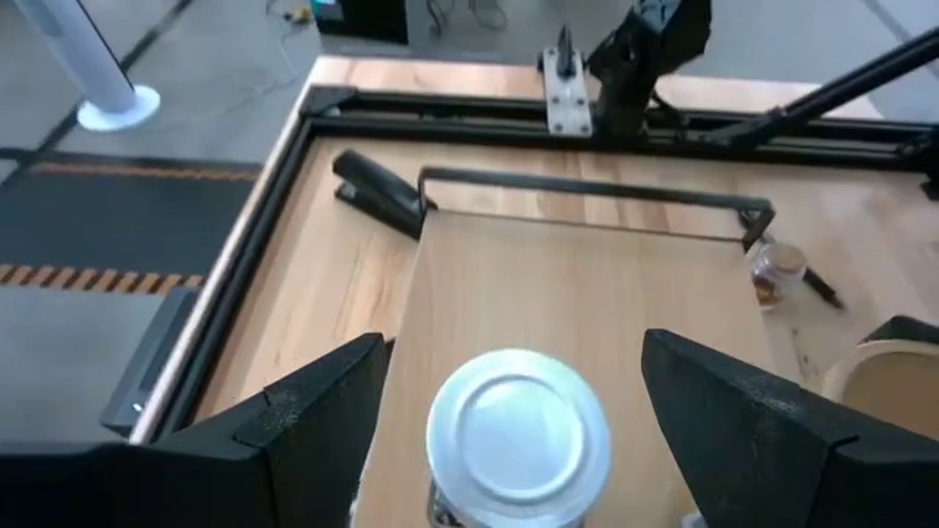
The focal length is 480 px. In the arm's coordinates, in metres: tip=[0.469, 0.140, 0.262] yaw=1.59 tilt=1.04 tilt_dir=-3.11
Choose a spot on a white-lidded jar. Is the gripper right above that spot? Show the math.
White-lidded jar: at (515, 430)
Spot straight below the gripper: (514, 377)
Gap right in the image: about 0.000 m
Gap up in the image: about -0.013 m
Image right, in the arm's axes = (cos(yaw), sin(yaw)) = (cos(1.59), sin(1.59)) = (-0.019, 1.000)
Image up, in the arm's axes = (-sin(yaw), cos(yaw)) = (-1.000, -0.019)
Move = gap right * image right + gap up * image up = 0.000 * (-0.019, 1.000) + (-0.013) * (-1.000, -0.019) = (0.013, 0.000) m
Goal = tip + move = (0.469, 0.140) + (0.013, 0.000) = (0.482, 0.140) m
Length of the move = sqrt(0.013^2 + 0.000^2) = 0.013 m
Lined up (within 0.02 m)? 0.013 < 0.02, so yes
